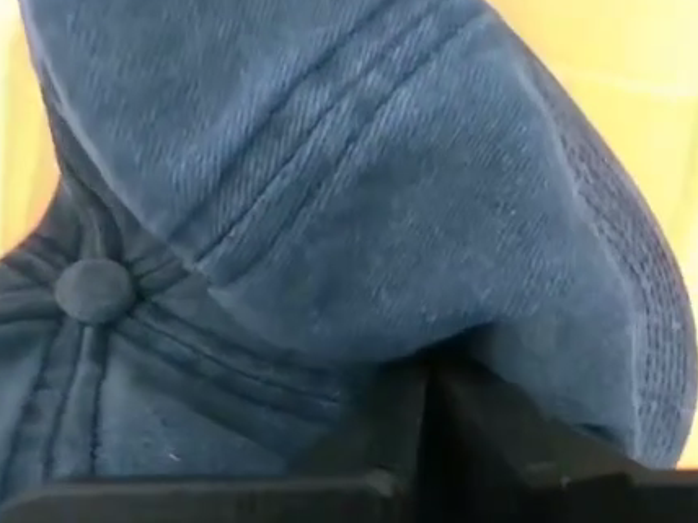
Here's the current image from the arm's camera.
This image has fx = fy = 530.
How much more remote from the camera is the spot at (x=692, y=163) than the spot at (x=105, y=253)?
[A] 1.4 cm [B] 5.1 cm [C] 2.6 cm
B

How much more remote from the camera is the spot at (x=693, y=254) than the spot at (x=15, y=228)? Use centimeters.
2.7 cm

How much more remote from the camera is the spot at (x=664, y=103) than the spot at (x=390, y=406)?
[A] 2.5 cm [B] 16.1 cm [C] 8.7 cm [D] 4.7 cm
C

What's the distance to the spot at (x=12, y=520) from the camera position?
[A] 6.1 cm [B] 1.4 cm [C] 2.2 cm [D] 3.7 cm
D

What's the spatial distance between the spot at (x=693, y=254) and the spot at (x=15, y=228)?
[A] 20.1 cm [B] 7.9 cm [C] 32.2 cm [D] 12.6 cm
A

